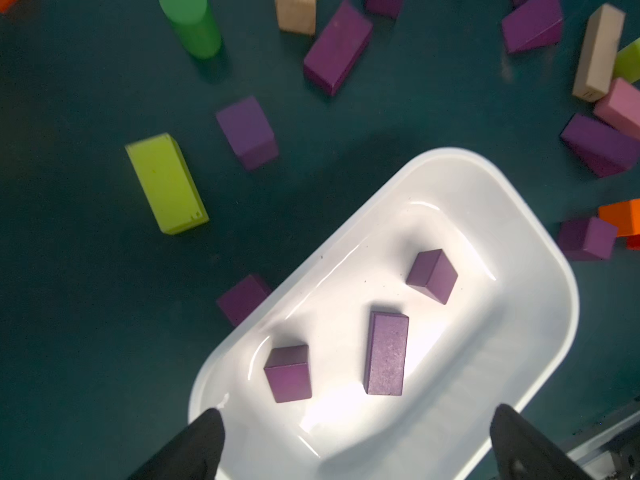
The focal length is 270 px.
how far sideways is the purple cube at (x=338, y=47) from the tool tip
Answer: 1.4 cm to the left
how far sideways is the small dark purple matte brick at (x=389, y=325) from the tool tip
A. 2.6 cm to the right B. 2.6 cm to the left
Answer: A
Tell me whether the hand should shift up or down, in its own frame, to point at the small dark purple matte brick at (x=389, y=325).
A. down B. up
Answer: A
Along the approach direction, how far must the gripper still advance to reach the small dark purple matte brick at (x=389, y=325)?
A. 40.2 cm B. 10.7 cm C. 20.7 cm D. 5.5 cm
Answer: B
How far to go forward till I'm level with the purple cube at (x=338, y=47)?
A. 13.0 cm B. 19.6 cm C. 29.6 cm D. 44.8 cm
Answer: B
